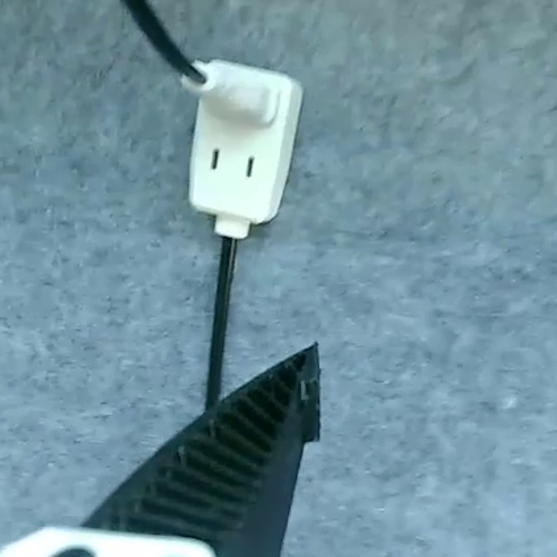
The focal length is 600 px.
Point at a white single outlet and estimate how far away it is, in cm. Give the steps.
Location: (238, 164)
Endpoints: (193, 143), (291, 159)
Size in pixels = sqrt((291 - 193)^2 + (159 - 143)^2) = 99 px
Actual size: about 3.2 cm
Distance from the camera = focal length * actual size / size in pixels = 600 * 3.2 / 99 = 19.4 cm
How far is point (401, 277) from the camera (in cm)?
21.1
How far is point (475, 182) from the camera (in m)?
0.201
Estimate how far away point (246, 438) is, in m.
0.103
